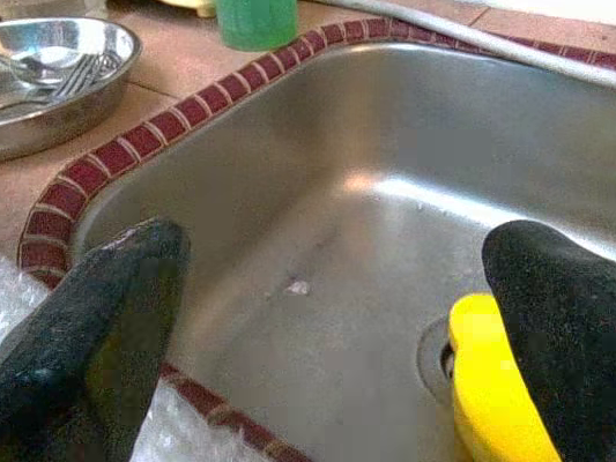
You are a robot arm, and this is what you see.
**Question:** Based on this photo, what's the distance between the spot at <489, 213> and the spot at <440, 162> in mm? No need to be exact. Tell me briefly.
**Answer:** My estimate is 61 mm.

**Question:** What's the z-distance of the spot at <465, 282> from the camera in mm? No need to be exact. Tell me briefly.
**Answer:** 366 mm.

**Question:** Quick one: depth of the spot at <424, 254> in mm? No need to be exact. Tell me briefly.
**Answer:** Roughly 387 mm.

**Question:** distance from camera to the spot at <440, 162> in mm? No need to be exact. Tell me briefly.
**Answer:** Somewhere near 403 mm.

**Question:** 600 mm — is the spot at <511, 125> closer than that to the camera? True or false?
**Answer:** true

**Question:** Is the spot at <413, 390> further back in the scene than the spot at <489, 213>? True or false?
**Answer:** false

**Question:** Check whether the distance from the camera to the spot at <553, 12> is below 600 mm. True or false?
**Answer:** true

